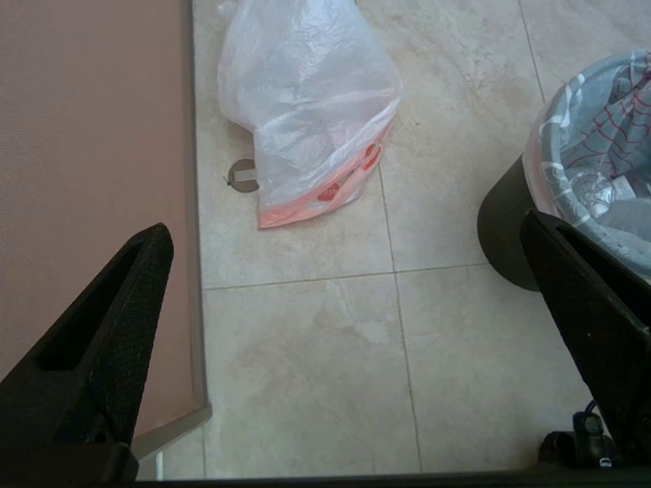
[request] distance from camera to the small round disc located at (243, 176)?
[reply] 27.8 in
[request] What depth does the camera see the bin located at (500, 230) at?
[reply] 24.9 in
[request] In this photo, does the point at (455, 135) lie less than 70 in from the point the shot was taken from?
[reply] yes
